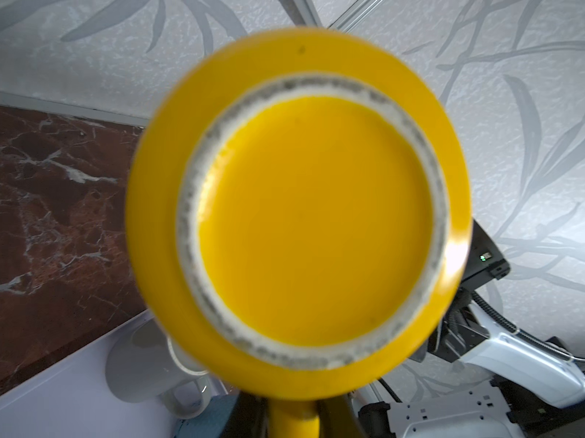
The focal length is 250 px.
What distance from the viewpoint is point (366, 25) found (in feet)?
2.115

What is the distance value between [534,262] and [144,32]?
956 millimetres

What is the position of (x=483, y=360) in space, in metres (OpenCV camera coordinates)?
(0.234, 0.162, 0.300)

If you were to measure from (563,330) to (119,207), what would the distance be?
103.2 centimetres

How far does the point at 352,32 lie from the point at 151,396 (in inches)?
32.40

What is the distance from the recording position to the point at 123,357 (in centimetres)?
27.2

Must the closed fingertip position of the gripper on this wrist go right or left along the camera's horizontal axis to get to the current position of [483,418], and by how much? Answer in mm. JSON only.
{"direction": "right", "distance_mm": 299}

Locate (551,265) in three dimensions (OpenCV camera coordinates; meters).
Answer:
(0.643, 0.109, 0.607)

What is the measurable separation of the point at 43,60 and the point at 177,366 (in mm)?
430

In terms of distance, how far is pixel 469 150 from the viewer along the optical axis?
0.623 meters

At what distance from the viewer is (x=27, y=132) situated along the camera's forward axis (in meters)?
0.331

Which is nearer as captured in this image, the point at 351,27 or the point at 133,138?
the point at 133,138

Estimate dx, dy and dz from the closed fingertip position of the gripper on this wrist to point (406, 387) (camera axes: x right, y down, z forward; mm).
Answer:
(366, 455, 695)

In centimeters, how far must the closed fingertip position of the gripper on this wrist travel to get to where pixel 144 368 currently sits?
23.8

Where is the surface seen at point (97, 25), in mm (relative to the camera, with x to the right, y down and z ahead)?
(-276, -256, 347)

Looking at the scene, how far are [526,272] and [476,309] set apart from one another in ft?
1.589

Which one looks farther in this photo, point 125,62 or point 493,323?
point 125,62

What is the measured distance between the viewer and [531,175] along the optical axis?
58.9cm

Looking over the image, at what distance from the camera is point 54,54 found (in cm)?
34.7

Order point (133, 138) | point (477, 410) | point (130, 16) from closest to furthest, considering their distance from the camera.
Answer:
point (130, 16) → point (477, 410) → point (133, 138)

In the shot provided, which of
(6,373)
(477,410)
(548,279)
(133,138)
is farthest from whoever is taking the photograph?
(548,279)

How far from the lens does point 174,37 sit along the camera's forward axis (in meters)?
0.433

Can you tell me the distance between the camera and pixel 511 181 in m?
0.604

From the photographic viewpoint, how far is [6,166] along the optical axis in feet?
0.973

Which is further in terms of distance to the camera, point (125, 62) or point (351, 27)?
point (351, 27)

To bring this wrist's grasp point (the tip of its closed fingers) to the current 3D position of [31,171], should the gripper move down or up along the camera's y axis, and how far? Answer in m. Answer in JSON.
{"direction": "up", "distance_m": 0.107}

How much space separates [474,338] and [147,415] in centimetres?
39.3
